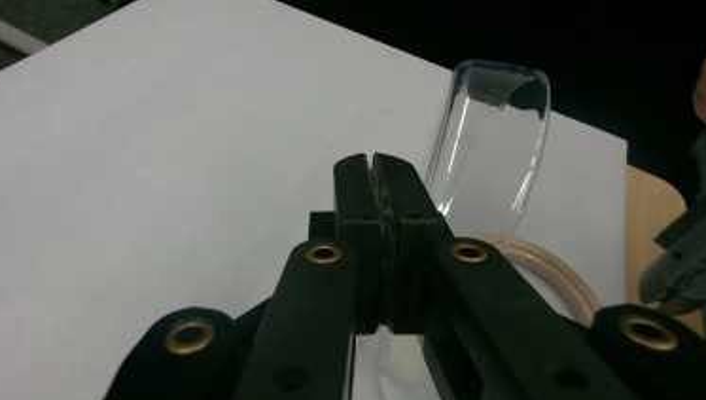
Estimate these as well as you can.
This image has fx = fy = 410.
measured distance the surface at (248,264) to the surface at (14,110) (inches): 8.5
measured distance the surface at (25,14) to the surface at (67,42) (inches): 58.0
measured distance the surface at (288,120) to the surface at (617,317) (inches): 12.3
